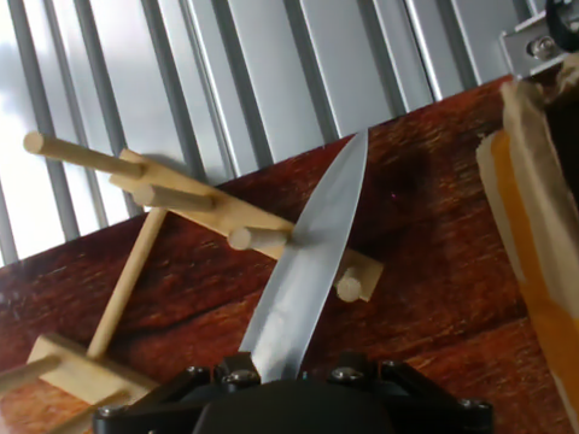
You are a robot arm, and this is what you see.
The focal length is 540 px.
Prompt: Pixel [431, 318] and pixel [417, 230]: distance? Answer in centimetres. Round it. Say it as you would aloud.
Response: Five centimetres.

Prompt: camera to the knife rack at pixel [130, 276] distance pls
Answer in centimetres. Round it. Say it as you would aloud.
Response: Thirty-one centimetres.

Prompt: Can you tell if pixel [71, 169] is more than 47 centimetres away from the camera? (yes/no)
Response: No.

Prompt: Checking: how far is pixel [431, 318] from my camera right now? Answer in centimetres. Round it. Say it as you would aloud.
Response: Twenty-nine centimetres.

